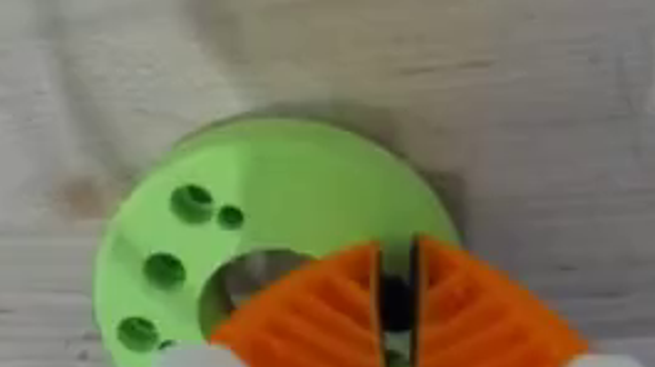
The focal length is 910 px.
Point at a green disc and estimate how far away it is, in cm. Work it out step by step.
Position in the image: (266, 187)
Endpoints: (96, 297), (391, 157)
Size in pixels = sqrt((391 - 96)**2 + (297 - 157)**2) = 327 px
True size ~ 7.5 cm
Depth = focal length * true size / size in pixels = 910 * 7.5 / 327 = 20.9 cm
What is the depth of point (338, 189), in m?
0.20
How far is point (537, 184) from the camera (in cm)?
21.7
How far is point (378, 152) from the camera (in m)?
0.20
